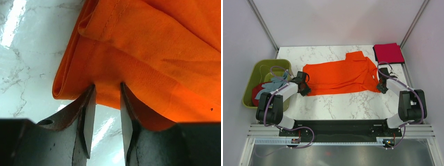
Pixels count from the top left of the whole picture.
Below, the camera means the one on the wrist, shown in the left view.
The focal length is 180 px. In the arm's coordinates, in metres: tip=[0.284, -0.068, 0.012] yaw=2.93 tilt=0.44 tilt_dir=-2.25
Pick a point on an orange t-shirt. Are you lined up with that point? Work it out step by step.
Orange t-shirt: pixel (164, 26)
Spot straight below the gripper: (106, 88)
Gap right in the picture ≈ 0.042 m
Gap up in the picture ≈ 0.052 m
Picture right, in the arm's axes = (cos(yaw), sin(yaw)) = (cos(2.93), sin(2.93)) = (-0.978, 0.210)
Picture up, in the arm's axes = (-sin(yaw), cos(yaw)) = (-0.210, -0.978)
Move = gap right * picture right + gap up * picture up = 0.042 * (-0.978, 0.210) + 0.052 * (-0.210, -0.978) = (-0.052, -0.042) m
New position = tip + move = (0.284, -0.068) + (-0.052, -0.042) = (0.232, -0.110) m
Distance to move = sqrt((-0.052)^2 + (-0.042)^2) = 0.067 m
Lined up (within 0.02 m)? 0.067 >= 0.02, so no
